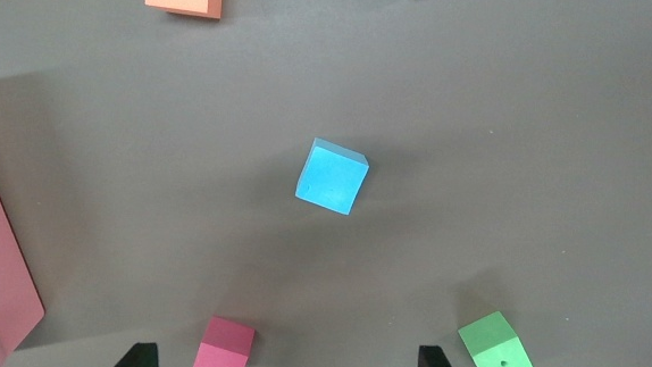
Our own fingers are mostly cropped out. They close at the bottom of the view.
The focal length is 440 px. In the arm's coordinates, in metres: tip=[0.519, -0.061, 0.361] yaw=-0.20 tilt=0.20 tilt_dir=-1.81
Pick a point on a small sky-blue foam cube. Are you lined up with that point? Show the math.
Small sky-blue foam cube: pixel (333, 173)
Going straight down, the gripper lands at: (310, 164)
Error right in the image ≈ 0.025 m
Error up in the image ≈ -0.010 m
Image right, in the arm's axes = (cos(yaw), sin(yaw)) = (cos(-0.20), sin(-0.20)) = (0.980, -0.199)
Image up, in the arm's axes = (-sin(yaw), cos(yaw)) = (0.199, 0.980)
Move = error right × image right + error up × image up = 0.025 × (0.980, -0.199) + (-0.010) × (0.199, 0.980) = (0.023, -0.015) m
Target = tip + move = (0.519, -0.061) + (0.023, -0.015) = (0.542, -0.076) m
Distance to move = √(0.023² + (-0.015)²) = 0.027 m
Lined up (within 0.02 m)? 0.027 ≥ 0.02, so no
